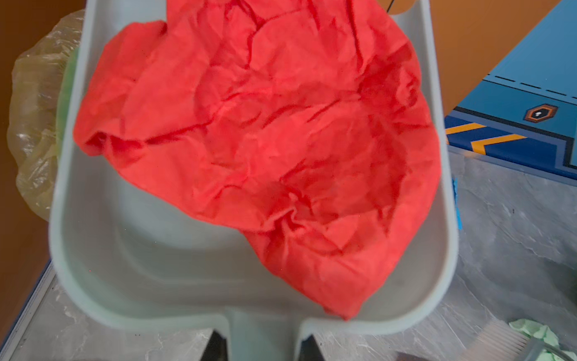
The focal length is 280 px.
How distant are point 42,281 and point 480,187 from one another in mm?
781

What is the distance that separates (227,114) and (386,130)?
0.167 feet

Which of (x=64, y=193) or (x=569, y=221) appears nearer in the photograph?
(x=64, y=193)

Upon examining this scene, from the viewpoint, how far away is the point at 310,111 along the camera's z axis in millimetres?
94

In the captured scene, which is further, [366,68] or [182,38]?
[366,68]

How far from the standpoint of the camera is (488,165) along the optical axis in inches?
24.81

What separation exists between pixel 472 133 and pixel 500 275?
0.874 feet

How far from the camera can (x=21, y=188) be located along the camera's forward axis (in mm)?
190

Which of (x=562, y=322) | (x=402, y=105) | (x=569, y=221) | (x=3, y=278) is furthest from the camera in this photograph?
(x=569, y=221)

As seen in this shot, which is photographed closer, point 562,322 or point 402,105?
point 402,105

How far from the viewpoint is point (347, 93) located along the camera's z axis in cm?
10.0

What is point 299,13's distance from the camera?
0.322 ft

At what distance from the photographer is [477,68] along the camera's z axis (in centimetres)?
50.3

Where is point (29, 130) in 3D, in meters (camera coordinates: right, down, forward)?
(-0.199, -0.036, 0.195)

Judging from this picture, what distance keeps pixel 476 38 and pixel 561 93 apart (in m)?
0.191

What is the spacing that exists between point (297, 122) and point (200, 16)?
4.4cm

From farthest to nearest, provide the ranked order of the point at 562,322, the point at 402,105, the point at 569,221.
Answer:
the point at 569,221, the point at 562,322, the point at 402,105

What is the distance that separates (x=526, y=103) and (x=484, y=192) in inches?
6.48

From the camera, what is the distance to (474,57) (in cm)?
48.6

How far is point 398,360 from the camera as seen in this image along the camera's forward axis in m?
0.433

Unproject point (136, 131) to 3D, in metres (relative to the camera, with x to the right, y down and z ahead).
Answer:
(-0.043, -0.013, 0.074)

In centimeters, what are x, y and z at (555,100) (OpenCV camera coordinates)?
(45.8, -13.1, 53.1)

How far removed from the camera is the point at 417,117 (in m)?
0.092
